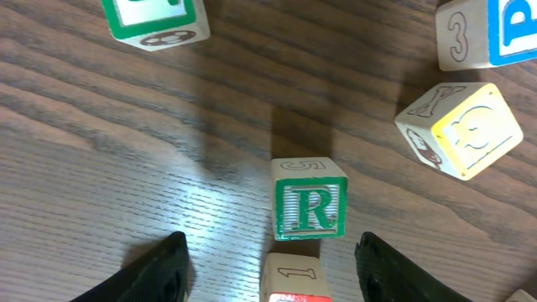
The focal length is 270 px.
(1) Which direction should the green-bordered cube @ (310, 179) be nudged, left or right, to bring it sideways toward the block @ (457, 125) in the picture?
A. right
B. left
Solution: A. right
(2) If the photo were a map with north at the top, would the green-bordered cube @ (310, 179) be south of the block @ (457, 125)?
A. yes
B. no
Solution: A. yes
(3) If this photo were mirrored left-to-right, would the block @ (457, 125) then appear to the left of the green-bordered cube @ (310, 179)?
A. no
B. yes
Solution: B. yes
